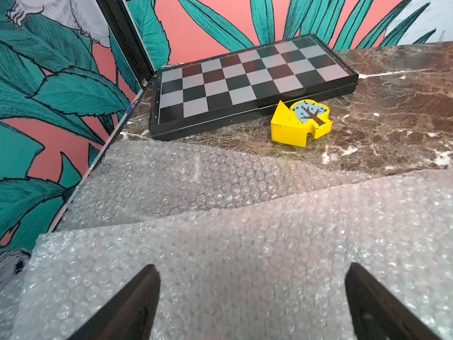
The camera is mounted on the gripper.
What's the z-distance of the flat bubble wrap located at (248, 219) from the camera? No need to be exact. Reply in plain English.
Its depth is about 197 millimeters.
Can you confirm the jaws are lined up with the flat bubble wrap located at (248, 219) to within 20 millimeters?
no
